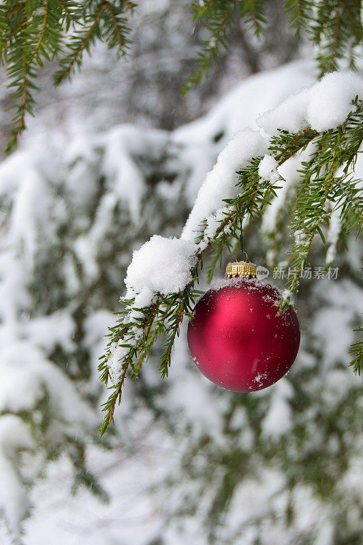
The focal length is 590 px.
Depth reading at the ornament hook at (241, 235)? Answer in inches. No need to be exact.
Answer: Estimated at 14 in.
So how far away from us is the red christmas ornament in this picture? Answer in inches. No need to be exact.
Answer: Around 13 in.
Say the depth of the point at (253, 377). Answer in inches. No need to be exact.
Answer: Depth: 13 in.
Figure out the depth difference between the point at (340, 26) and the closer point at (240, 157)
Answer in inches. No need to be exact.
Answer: That's about 6 in.
